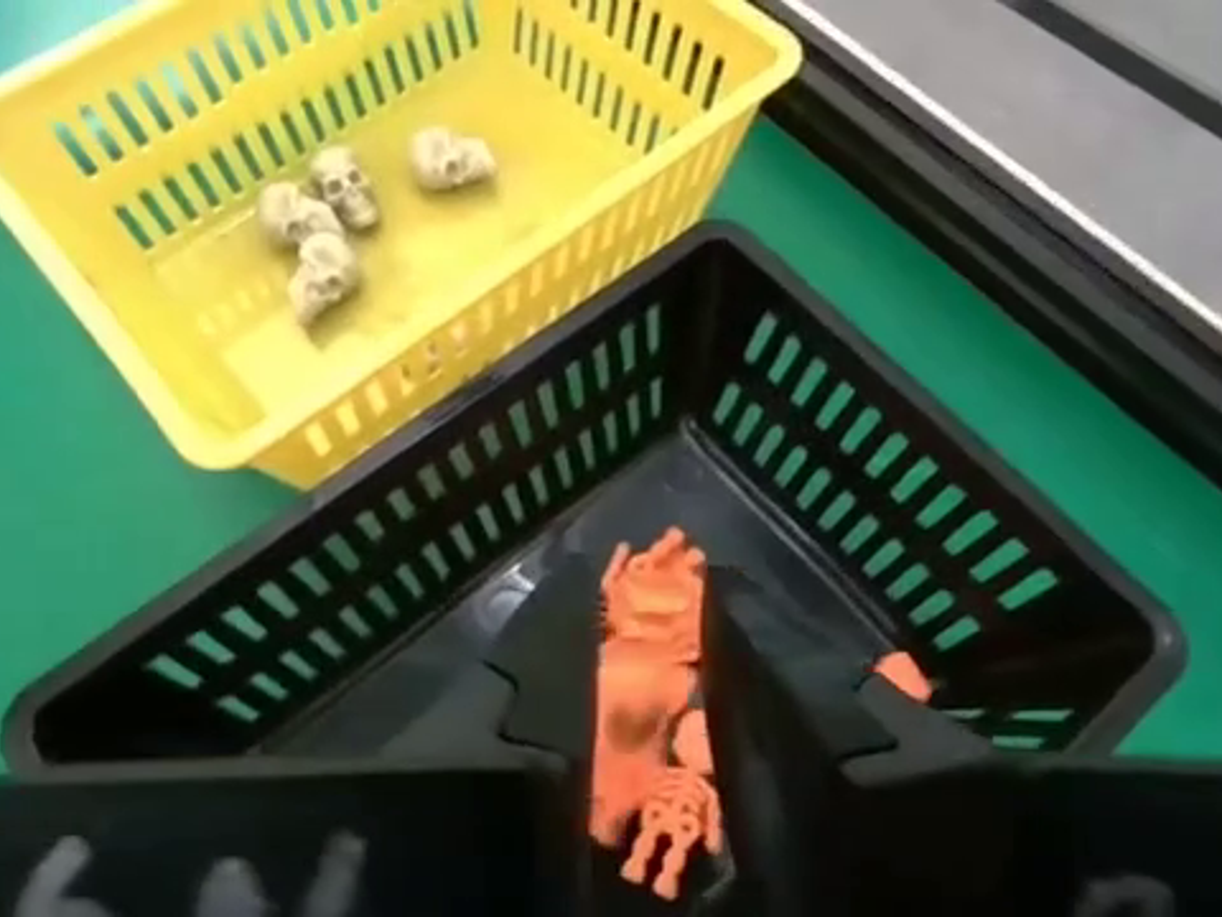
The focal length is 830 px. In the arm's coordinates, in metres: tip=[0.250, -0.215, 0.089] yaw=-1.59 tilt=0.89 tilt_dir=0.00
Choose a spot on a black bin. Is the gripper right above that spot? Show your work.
Black bin: pixel (821, 447)
Spot straight below the gripper: (630, 708)
Error right in the image ≈ 0.042 m
Error up in the image ≈ 0.054 m
Image right, in the arm's axes = (cos(yaw), sin(yaw)) = (cos(-1.59), sin(-1.59)) = (-0.019, -1.000)
Image up, in the arm's axes = (-sin(yaw), cos(yaw)) = (1.000, -0.019)
Move = error right × image right + error up × image up = 0.042 × (-0.019, -1.000) + 0.054 × (1.000, -0.019) = (0.053, -0.043) m
Goal = tip + move = (0.250, -0.215) + (0.053, -0.043) = (0.303, -0.258) m
Length of the move = √(0.053² + (-0.043)²) = 0.068 m
Lined up (within 0.02 m)? 0.068 ≥ 0.02, so no
